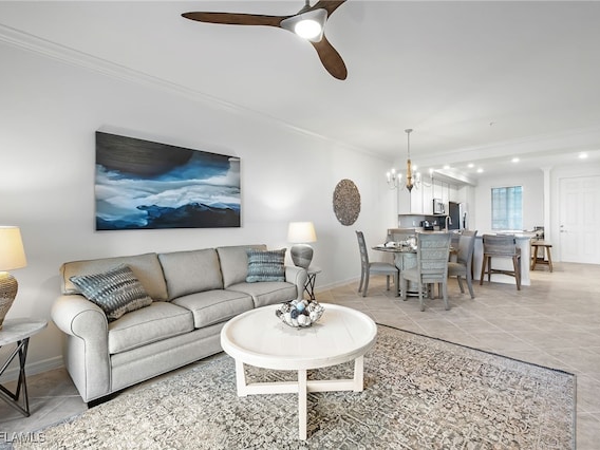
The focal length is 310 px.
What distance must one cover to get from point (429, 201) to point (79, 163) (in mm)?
7165

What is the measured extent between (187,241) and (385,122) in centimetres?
311

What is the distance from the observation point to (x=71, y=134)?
273cm

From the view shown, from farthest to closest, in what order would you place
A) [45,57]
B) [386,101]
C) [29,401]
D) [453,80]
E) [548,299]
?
1. [548,299]
2. [386,101]
3. [453,80]
4. [45,57]
5. [29,401]

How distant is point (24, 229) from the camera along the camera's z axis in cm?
251

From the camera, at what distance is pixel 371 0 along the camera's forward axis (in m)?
2.03

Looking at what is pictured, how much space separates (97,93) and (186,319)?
2192 mm

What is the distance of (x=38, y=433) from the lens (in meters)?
1.78

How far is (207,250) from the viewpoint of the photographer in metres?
3.40

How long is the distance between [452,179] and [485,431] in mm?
7617

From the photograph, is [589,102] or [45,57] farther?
[589,102]

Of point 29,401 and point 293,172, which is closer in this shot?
point 29,401

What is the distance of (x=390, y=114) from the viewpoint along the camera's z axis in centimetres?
410

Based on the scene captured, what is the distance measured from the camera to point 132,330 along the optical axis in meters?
2.16

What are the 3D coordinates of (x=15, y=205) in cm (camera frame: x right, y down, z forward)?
(-219, -15, 247)

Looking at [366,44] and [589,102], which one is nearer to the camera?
[366,44]

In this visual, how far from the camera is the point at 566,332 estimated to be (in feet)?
10.1

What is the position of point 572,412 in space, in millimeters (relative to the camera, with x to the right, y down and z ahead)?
(1643, 1131, 1810)

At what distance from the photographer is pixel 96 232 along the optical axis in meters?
2.87

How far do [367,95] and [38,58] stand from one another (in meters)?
3.04

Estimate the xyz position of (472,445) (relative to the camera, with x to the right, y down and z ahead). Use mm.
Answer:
(891, 1134, 1563)

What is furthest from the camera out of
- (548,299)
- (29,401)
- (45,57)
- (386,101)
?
(548,299)

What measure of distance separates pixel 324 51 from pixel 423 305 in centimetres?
320
